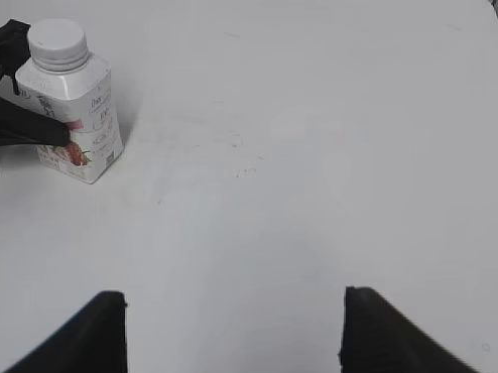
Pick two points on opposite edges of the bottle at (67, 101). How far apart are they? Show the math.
True span ≈ 13.3 cm
Opposite edges: (54, 19), (79, 178)
Span in the image = √((79 - 54)² + (178 - 19)²) = 161 px
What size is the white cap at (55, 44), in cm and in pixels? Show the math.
True span ≈ 4.0 cm
Opposite edges: (30, 50), (86, 38)
Span in the image = √((86 - 30)² + (50 - 38)²) = 57 px
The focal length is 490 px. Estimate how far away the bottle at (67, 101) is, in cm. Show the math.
Distance = focal length × true span / span in the image = 490 × 13.3 / 161 = 40.5 cm
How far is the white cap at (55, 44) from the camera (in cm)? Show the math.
Distance = focal length × true span / span in the image = 490 × 4.0 / 57 = 34.4 cm
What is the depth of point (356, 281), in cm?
40.4
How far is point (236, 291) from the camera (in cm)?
39.1
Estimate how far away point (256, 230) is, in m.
0.427
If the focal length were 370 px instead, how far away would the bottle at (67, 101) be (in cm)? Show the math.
Distance = focal length × true span / span in the image = 370 × 13.3 / 161 = 30.6 cm
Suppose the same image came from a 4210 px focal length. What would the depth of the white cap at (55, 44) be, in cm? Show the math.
Distance = focal length × true span / span in the image = 4210 × 4.0 / 57 = 295.4 cm
